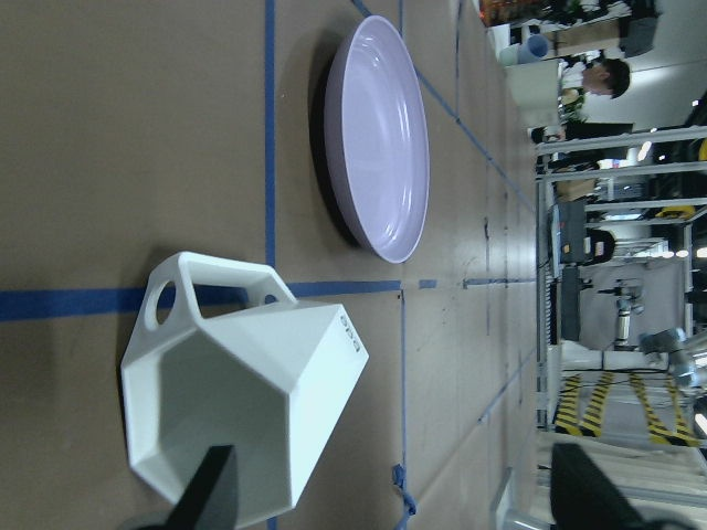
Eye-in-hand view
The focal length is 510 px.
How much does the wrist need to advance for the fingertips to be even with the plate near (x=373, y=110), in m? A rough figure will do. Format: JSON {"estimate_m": 0.30}
